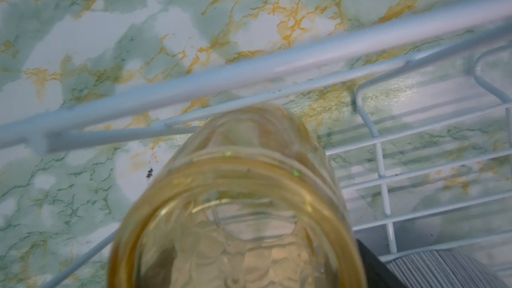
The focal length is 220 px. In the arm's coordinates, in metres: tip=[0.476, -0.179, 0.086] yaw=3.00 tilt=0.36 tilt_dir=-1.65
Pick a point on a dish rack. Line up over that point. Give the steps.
Dish rack: at (506, 13)
Where the gripper would land: (255, 184)
Error right in the image ≈ 0.049 m
Error up in the image ≈ 0.076 m
Image right, in the arm's axes = (cos(yaw), sin(yaw)) = (cos(3.00), sin(3.00)) = (-0.990, 0.141)
Image up, in the arm's axes = (-sin(yaw), cos(yaw)) = (-0.141, -0.990)
Move = error right * image right + error up * image up = 0.049 * (-0.990, 0.141) + 0.076 * (-0.141, -0.990) = (-0.059, -0.068) m
Target = tip + move = (0.476, -0.179) + (-0.059, -0.068) = (0.417, -0.247) m
Length of the move = sqrt((-0.059)^2 + (-0.068)^2) = 0.090 m
Lined up before the move (within 0.02 m)? 0.090 >= 0.02, so no
